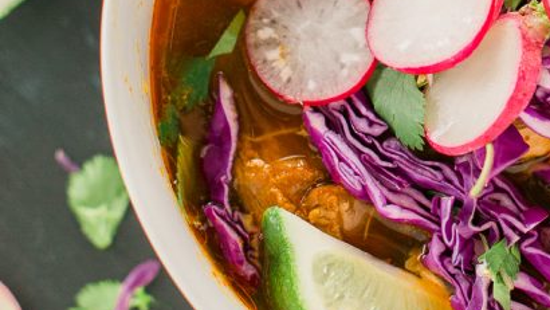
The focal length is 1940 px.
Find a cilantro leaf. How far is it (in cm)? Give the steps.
Location: (98, 199)
Endpoints: (95, 156), (101, 248)
Size in pixels = √((101 − 95)² + (248 − 156)²) = 92 px
Physical size ≈ 2.0 cm
Distance from the camera = focal length × physical size / size in pixels = 1940 × 2.0 / 92 = 42.2 cm
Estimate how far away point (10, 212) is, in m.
0.417
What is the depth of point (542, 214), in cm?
37.9
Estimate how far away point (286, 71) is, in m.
0.377
